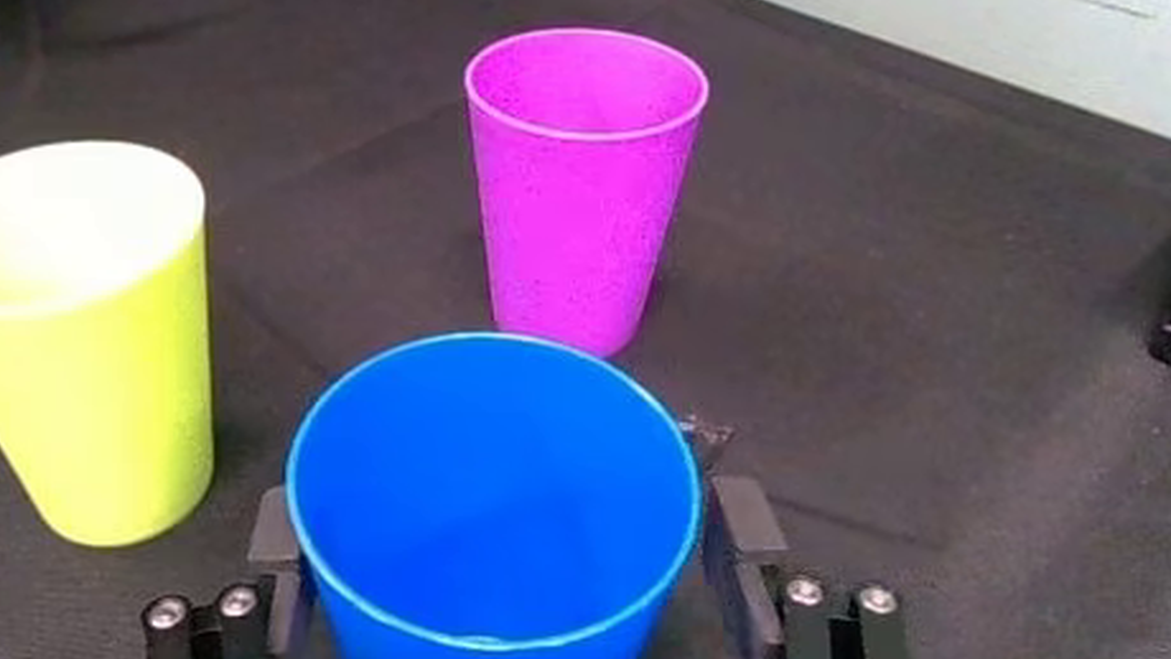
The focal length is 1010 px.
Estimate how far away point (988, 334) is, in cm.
30.5
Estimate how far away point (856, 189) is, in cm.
37.1
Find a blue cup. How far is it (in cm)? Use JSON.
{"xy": [497, 499], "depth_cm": 19.6}
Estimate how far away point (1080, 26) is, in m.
0.643
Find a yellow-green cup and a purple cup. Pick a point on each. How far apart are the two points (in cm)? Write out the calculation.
Yellow-green cup: pixel (49, 265), depth ≈ 23.9 cm
Purple cup: pixel (586, 113), depth ≈ 30.3 cm
Gap in the image plane ≈ 14.4 cm
Depth gap = 30.3 − 23.9 = 6.4 cm
Distance = √(gap in the image plane² + depth gap²) = √(14.4² + 6.4²) = 15.8 cm
